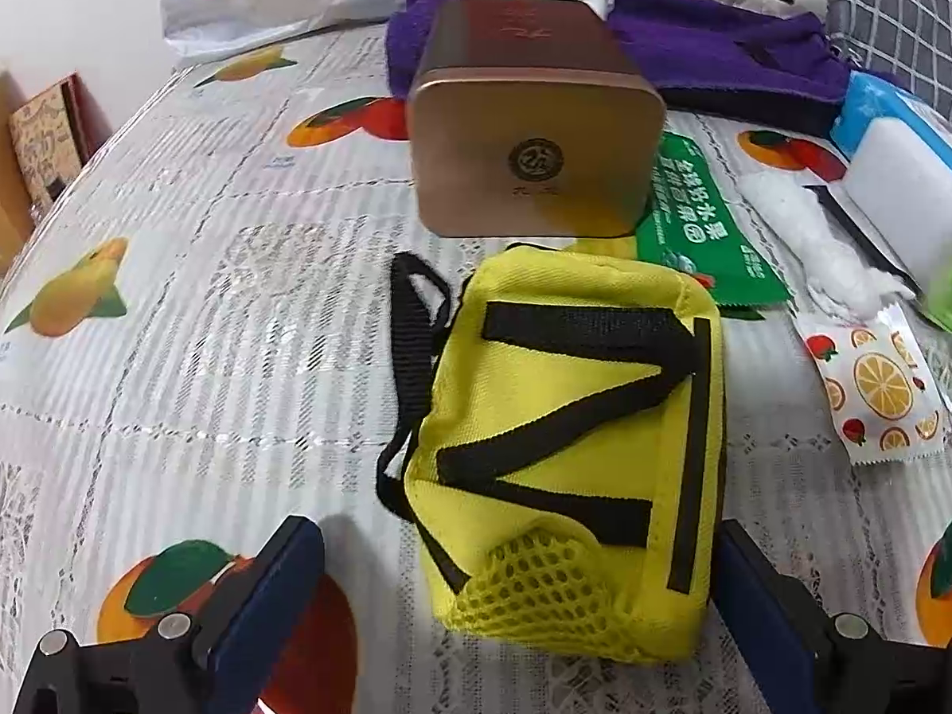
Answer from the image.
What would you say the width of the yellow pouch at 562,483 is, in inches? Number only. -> 3.2
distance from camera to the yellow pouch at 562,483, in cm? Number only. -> 10.7
